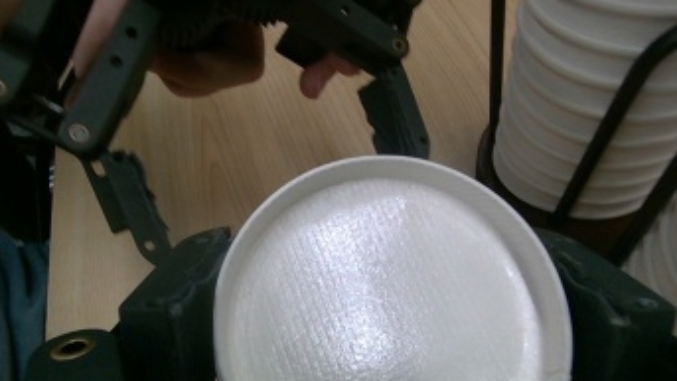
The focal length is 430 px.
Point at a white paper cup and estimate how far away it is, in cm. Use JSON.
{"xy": [391, 322], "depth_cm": 7.9}
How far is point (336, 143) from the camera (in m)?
0.295
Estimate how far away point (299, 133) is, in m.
0.306
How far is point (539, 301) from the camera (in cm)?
7.9
